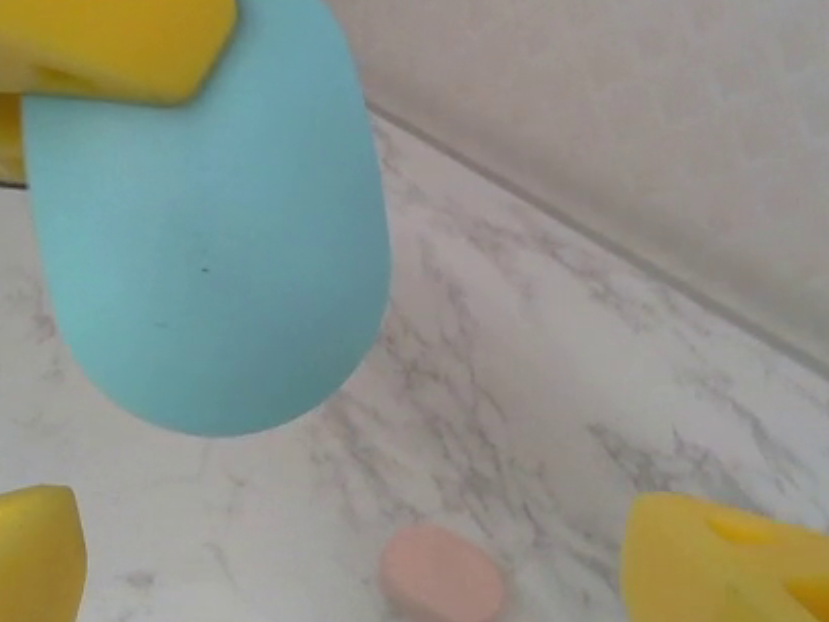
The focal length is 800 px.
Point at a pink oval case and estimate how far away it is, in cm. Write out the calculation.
Pixel: (445, 584)
Edge pixels: (384, 553), (502, 612)
Size in pixels = √((502 − 384)² + (612 − 553)²) = 132 px
Actual size ≈ 6.0 cm
Distance from the camera = focal length × actual size / size in pixels = 800 × 6.0 / 132 = 36.4 cm
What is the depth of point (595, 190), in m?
0.677
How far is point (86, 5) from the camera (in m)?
0.076
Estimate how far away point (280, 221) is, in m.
0.095
